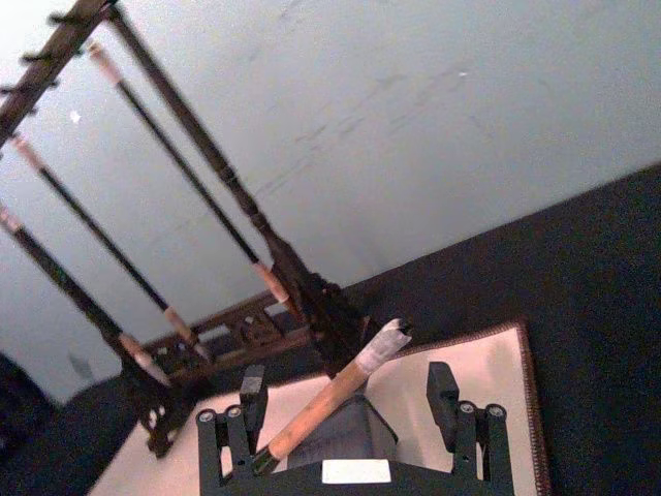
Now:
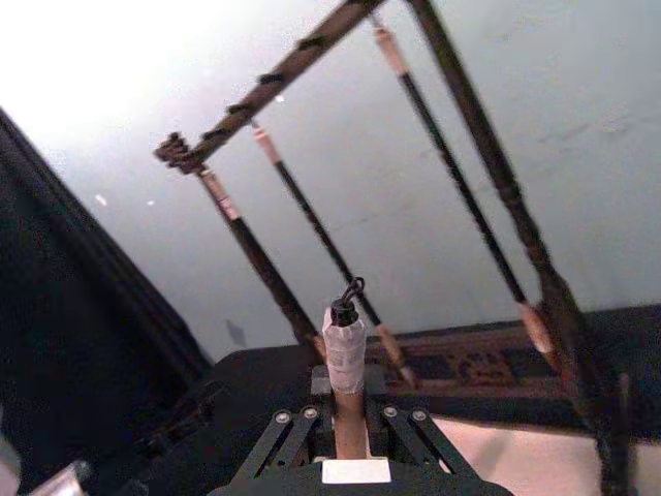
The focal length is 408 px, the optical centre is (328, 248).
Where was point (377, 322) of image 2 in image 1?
[165, 307]
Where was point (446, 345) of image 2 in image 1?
[225, 317]
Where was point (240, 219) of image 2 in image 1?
[22, 231]
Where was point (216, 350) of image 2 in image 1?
[63, 391]
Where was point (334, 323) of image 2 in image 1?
moved
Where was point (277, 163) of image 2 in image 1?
[42, 172]
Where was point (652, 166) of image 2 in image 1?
[374, 156]
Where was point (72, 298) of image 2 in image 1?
out of view
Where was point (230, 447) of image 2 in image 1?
[64, 480]
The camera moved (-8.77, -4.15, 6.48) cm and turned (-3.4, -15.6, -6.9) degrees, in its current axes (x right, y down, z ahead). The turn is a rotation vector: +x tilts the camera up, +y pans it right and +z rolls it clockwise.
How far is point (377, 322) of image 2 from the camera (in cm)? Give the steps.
In image 1: (165, 307)
Lens distortion: small
Corrected for the turn = (165, 307) rotated by (3.4, 15.6, 6.9) degrees = (280, 267)
Parallax in x = 280 − 377 = -97 px
Pixels from centre = 280 − 328 = -48 px
Depth = (focal length × move right − pixels from centre × move ahead) ÷ parallax = (408 × (-8.77) − (-48) × 6.48) ÷ (-97) = (-3578.16 − (-311.04)) ÷ (-97) = -3267.12 ÷ (-97) = 33.7 cm
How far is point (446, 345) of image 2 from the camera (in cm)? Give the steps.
In image 1: (225, 317)
Lens distortion: small
Corrected for the turn = (225, 317) rotated by (3.4, 15.6, 6.9) degrees = (333, 285)
Parallax in x = 333 − 446 = -113 px
Pixels from centre = 333 − 328 = 5 px
Depth = (focal length × move right − pixels from centre × move ahead) ÷ parallax = (408 × (-8.77) − 5 × 6.48) ÷ (-113) = (-3578.16 − 32.4) ÷ (-113) = -3610.56 ÷ (-113) = 32.0 cm
